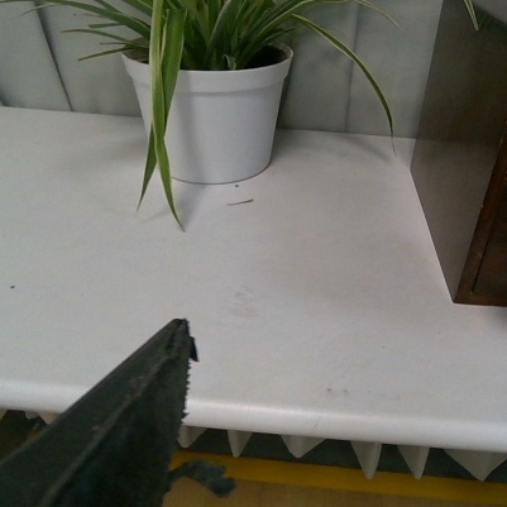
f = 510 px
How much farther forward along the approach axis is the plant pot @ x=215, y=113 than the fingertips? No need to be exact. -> 42 cm in the pointing direction.
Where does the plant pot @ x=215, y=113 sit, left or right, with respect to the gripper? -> Left.
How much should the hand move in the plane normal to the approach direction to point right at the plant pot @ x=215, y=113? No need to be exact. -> Move the gripper 10 cm to the left and 7 cm down.
